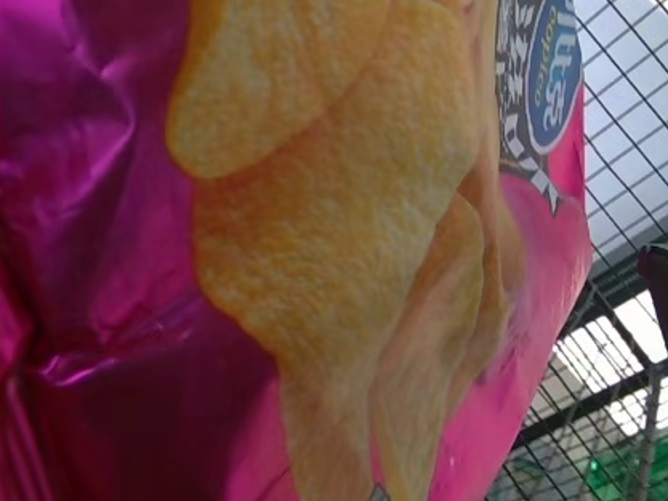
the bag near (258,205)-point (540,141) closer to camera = The bag near (258,205).
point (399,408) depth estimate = 8.1 centimetres.
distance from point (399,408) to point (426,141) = 3.4 centimetres.
